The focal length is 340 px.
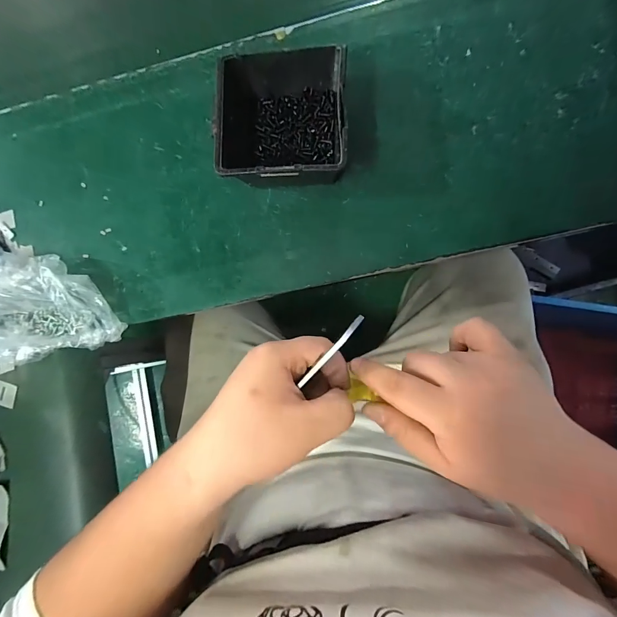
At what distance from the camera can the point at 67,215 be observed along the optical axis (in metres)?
0.392

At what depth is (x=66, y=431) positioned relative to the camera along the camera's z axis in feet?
1.200

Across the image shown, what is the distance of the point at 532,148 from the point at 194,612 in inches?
19.19

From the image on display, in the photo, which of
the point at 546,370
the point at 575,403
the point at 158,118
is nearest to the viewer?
the point at 158,118

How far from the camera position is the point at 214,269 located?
35.8 centimetres

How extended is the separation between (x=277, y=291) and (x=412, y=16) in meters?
0.321

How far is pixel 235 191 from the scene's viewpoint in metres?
0.365

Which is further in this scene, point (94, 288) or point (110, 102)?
point (110, 102)

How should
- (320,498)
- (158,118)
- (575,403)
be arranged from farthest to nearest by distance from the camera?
(575,403), (158,118), (320,498)

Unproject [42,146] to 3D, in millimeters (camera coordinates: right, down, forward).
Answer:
(-313, -190, 399)

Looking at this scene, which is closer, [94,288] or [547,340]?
[94,288]

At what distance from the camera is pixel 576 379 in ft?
3.220

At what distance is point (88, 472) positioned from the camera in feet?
1.221

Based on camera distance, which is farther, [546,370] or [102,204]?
[546,370]

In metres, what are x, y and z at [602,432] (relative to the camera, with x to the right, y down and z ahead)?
(0.823, 0.346, 0.949)

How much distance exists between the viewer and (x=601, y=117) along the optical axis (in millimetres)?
327

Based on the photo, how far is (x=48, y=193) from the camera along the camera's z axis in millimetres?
395

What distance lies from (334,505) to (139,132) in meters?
0.432

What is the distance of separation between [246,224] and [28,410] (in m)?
0.311

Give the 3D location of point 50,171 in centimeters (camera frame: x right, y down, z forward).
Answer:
(-30.2, -16.0, 39.7)

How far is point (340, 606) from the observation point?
0.676 ft

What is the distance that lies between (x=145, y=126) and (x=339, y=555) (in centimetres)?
45.5

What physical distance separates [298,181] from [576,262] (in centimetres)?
109.0
